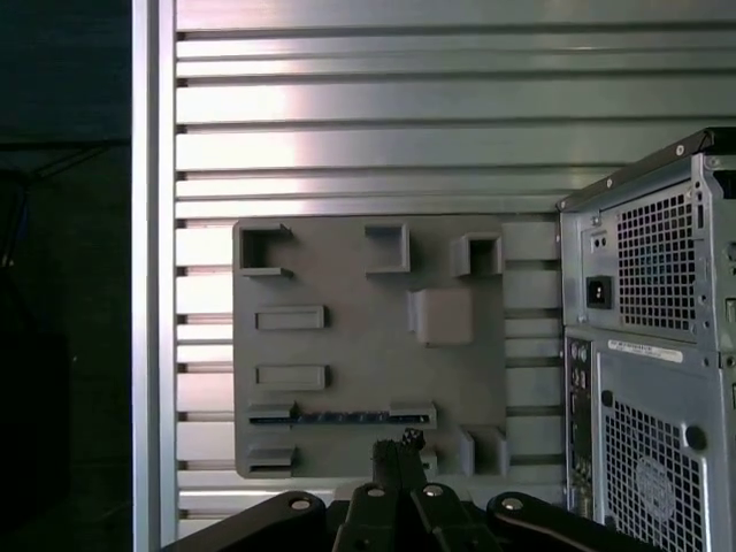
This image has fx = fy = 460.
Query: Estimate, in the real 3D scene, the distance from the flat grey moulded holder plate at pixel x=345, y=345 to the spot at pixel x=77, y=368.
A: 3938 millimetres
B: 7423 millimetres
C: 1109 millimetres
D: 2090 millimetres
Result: C: 1109 millimetres
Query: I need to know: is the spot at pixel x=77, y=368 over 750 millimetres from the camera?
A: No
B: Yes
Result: B: Yes
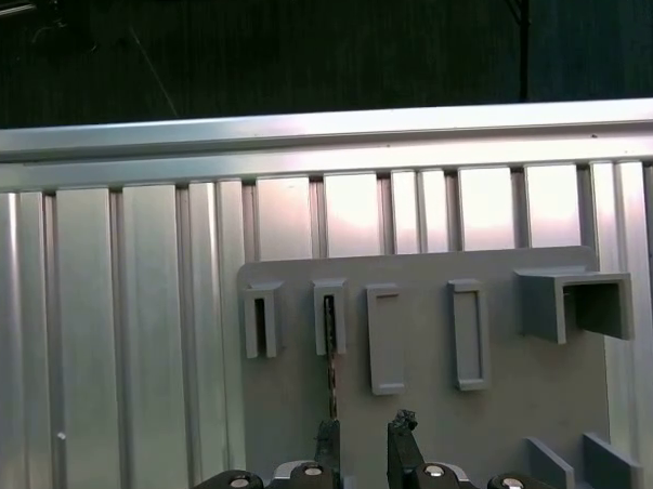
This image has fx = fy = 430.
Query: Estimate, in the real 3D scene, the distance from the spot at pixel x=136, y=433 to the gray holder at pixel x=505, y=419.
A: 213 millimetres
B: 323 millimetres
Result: A: 213 millimetres
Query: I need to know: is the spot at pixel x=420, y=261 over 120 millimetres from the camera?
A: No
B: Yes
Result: B: Yes
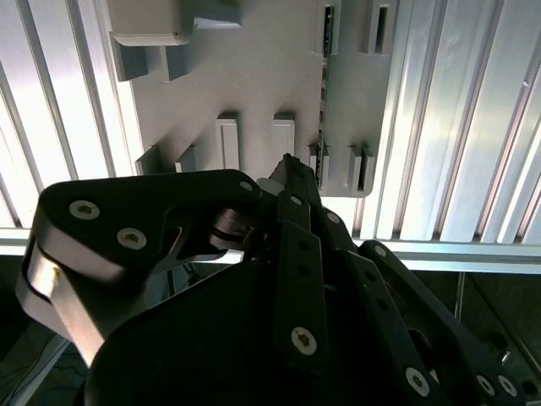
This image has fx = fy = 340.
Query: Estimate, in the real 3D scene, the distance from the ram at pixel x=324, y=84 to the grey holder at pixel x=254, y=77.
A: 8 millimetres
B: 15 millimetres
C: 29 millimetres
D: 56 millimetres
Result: D: 56 millimetres
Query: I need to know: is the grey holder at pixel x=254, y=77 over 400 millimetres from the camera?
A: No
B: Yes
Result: A: No
